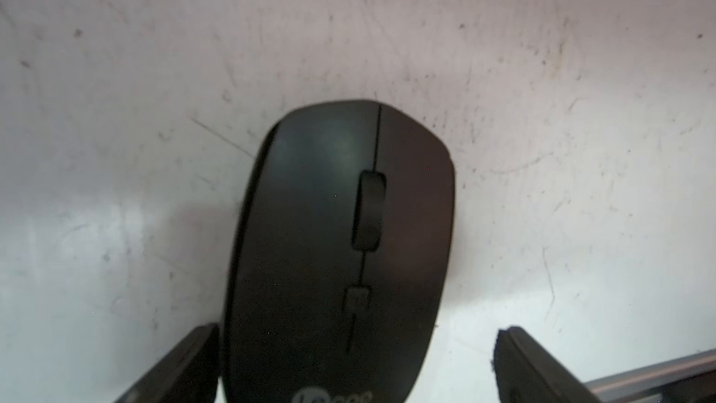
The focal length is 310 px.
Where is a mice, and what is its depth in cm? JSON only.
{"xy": [343, 244], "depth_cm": 8.1}
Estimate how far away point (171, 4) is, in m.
0.074
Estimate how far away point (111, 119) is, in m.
0.077
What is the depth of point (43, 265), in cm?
8.1
